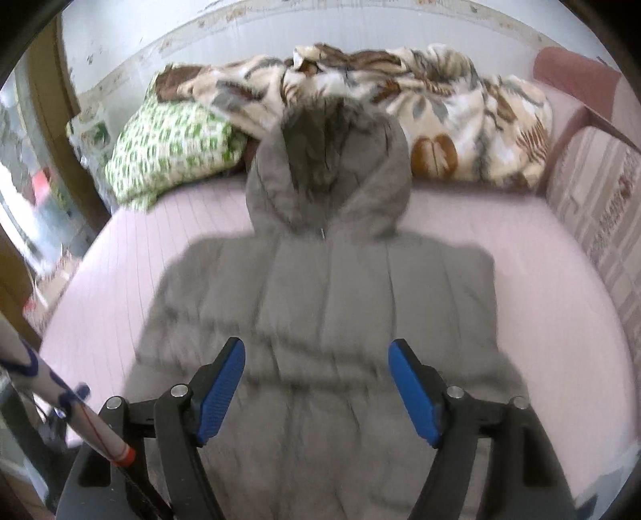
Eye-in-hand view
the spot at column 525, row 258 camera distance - 13.5 inches.
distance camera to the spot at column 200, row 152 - 18.1 inches.
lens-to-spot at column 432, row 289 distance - 9.9 inches.
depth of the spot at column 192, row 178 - 21.6 inches.
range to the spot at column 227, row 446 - 7.6 inches.
